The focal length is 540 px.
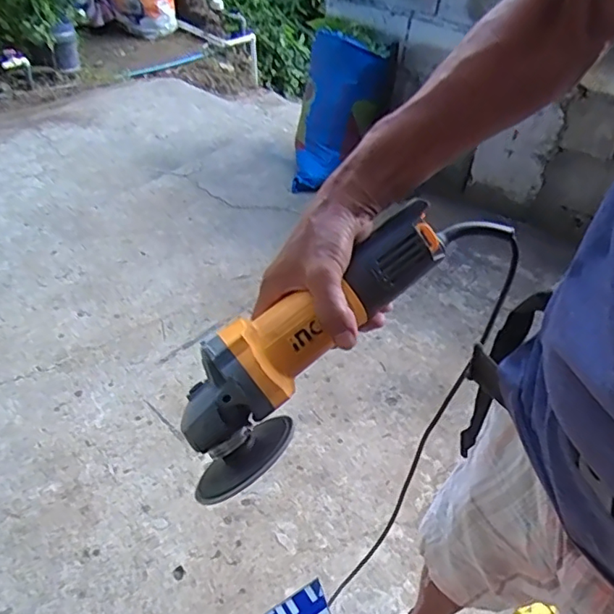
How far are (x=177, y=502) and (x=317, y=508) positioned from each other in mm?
324

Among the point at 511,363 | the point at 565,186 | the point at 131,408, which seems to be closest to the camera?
the point at 511,363

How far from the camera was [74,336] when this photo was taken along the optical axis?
1632mm

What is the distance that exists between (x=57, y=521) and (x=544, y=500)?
1112mm

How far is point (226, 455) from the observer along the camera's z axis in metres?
0.41

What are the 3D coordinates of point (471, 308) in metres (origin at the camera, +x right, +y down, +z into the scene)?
(0.560, 0.004, 1.820)

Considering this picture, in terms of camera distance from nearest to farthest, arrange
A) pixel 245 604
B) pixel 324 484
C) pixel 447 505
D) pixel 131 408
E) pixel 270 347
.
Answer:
pixel 270 347 < pixel 447 505 < pixel 245 604 < pixel 324 484 < pixel 131 408

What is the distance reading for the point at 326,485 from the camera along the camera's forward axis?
1299 mm

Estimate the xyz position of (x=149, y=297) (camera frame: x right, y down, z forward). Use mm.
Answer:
(-525, -33, 1782)

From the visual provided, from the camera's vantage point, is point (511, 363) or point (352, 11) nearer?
point (511, 363)

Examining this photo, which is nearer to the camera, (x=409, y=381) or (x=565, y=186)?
(x=409, y=381)

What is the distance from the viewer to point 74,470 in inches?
50.89

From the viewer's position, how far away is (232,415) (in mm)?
398

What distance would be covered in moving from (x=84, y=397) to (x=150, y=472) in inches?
12.54

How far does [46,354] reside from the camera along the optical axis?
1.57 metres

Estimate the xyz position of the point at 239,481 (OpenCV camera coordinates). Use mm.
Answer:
(-50, 128, 393)

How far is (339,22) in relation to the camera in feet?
7.24

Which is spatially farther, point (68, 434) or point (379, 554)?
point (68, 434)

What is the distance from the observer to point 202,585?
3.640ft

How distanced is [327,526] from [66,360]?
879mm

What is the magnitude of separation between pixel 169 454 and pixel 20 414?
0.42m

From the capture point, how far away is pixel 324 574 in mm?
1142

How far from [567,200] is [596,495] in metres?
2.12
